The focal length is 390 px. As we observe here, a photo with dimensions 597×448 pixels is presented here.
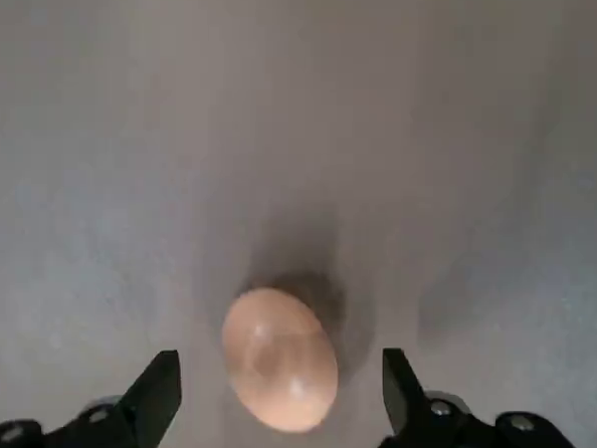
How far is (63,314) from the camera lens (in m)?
0.188

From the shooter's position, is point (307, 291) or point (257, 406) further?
point (307, 291)

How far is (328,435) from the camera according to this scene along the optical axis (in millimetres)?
185

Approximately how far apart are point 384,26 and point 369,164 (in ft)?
0.189

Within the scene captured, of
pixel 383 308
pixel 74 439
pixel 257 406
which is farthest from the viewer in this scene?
pixel 383 308

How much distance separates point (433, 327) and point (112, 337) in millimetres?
151

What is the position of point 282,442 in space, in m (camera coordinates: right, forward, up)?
(-0.007, 0.188, -0.105)

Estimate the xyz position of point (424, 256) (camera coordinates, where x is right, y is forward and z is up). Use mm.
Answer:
(56, 171, -14)

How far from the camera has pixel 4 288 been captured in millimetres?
189

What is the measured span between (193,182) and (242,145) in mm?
28

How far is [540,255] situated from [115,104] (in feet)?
0.654

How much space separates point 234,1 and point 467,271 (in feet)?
0.507

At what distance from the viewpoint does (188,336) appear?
185 mm

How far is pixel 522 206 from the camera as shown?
0.542 feet

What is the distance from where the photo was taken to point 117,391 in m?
0.191

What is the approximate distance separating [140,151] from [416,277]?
0.136 metres

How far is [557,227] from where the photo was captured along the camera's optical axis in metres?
0.165

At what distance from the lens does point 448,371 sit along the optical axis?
0.581 ft

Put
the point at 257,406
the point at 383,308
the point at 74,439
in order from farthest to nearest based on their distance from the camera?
1. the point at 383,308
2. the point at 257,406
3. the point at 74,439

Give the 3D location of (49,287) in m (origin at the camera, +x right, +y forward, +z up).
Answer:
(-0.119, 0.187, -0.031)

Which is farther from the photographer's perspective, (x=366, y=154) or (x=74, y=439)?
(x=366, y=154)

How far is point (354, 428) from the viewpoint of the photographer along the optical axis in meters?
0.184
